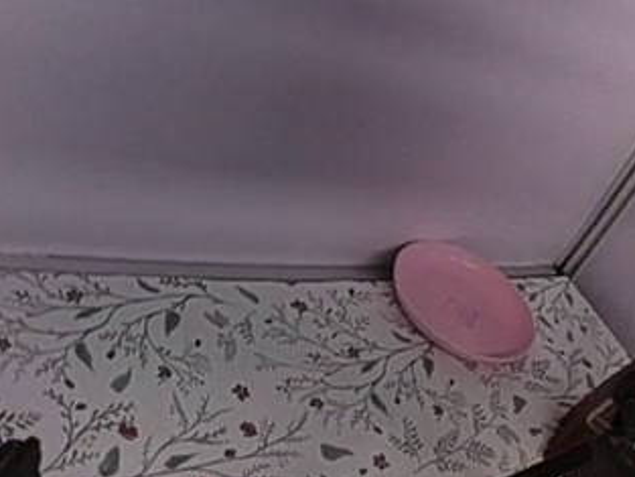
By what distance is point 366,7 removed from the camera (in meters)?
0.59

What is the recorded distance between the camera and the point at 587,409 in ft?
2.28

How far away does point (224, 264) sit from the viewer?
0.73 metres

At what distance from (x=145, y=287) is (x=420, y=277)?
0.35 meters

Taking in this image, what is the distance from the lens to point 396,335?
2.500 feet

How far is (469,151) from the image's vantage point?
788 millimetres

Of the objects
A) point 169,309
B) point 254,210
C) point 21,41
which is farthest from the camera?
point 254,210

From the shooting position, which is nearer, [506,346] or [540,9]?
[540,9]

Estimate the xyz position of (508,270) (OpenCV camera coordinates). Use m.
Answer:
(0.276, 0.051, 0.982)

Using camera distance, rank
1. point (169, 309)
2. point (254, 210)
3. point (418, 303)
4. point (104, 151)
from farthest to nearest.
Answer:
point (418, 303) > point (254, 210) > point (169, 309) > point (104, 151)

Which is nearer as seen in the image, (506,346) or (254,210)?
(254,210)

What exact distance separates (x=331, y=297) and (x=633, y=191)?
1.721ft

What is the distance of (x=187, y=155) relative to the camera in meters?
0.63

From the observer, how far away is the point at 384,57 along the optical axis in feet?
2.10

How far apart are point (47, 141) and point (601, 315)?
851 millimetres

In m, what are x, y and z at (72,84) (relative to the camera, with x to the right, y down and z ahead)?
(-0.201, -0.122, 0.531)

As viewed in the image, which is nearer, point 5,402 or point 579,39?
point 5,402

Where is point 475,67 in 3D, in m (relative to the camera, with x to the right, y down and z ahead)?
(0.167, -0.177, 0.698)

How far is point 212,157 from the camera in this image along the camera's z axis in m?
0.64

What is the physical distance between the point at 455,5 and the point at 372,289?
1.120 ft

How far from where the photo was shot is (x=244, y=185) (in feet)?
2.25

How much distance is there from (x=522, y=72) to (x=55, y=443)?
0.60m

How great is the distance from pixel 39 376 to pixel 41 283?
0.347ft
